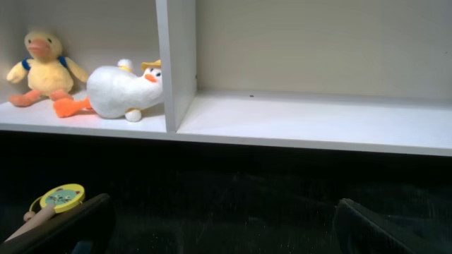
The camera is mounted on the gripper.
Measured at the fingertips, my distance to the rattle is thirty centimetres.
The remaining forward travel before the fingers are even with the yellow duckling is thirty-one centimetres.
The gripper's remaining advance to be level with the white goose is twenty-two centimetres.
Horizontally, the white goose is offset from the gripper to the left.
